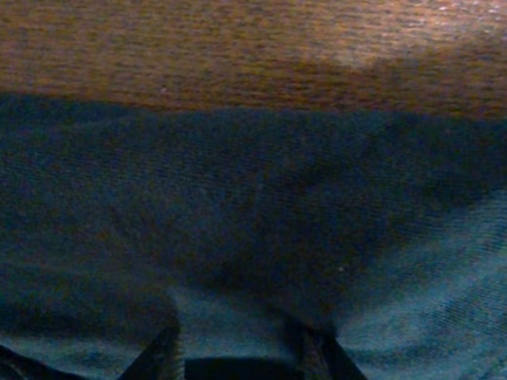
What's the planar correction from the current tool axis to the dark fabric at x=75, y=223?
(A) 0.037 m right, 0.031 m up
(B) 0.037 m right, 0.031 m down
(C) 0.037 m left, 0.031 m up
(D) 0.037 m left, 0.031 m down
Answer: (C)
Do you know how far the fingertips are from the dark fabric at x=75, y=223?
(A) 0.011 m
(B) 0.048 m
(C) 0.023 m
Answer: (B)
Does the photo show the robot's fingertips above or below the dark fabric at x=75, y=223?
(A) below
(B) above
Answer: (A)
